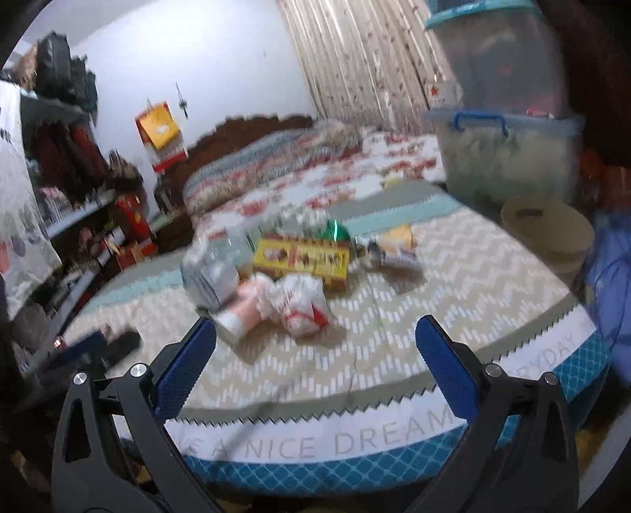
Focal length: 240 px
The wrapper at (301, 302) appears at a camera distance of 0.243 metres.
Going straight from the wrapper at (301, 302) to the yellow box at (301, 261) covers 0.075 metres.
Pixel (273, 253) appears at a camera distance of 0.314 metres.
Of pixel (128, 334) and the yellow box at (301, 261), the camera is farther from the yellow box at (301, 261).
Pixel (333, 52) lies at a distance from pixel (510, 171) of about 1.902 metres.
The depth of pixel (369, 104) minus the depth of pixel (408, 59) comes out to 0.539 metres.
